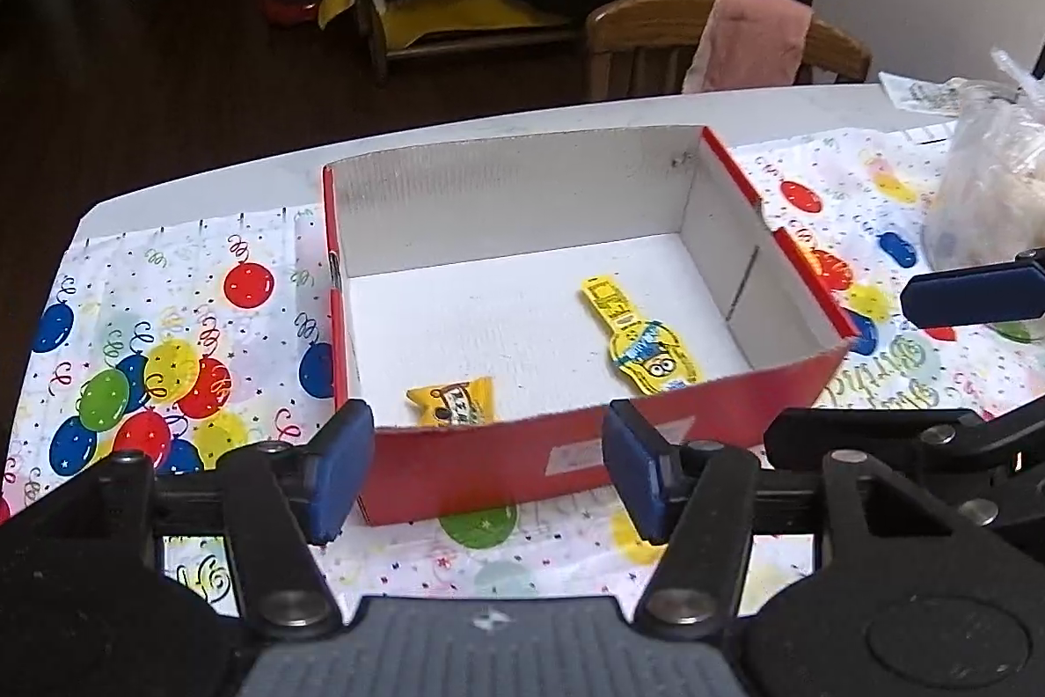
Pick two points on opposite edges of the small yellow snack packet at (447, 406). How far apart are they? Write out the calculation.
Actual span ≈ 4.6 cm
Endpoints: (418, 411), (493, 399)
Apparent span = √((493 - 418)² + (411 - 399)²) = 76 px
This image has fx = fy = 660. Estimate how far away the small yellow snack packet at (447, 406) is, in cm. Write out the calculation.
Distance from the camera = focal length × actual span / apparent span = 660 × 4.6 / 76 = 39.9 cm
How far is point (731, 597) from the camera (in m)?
0.06
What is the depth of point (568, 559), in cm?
33.9
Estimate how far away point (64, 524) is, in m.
0.07
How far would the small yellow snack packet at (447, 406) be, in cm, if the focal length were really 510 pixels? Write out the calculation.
Distance from the camera = focal length × actual span / apparent span = 510 × 4.6 / 76 = 30.9 cm
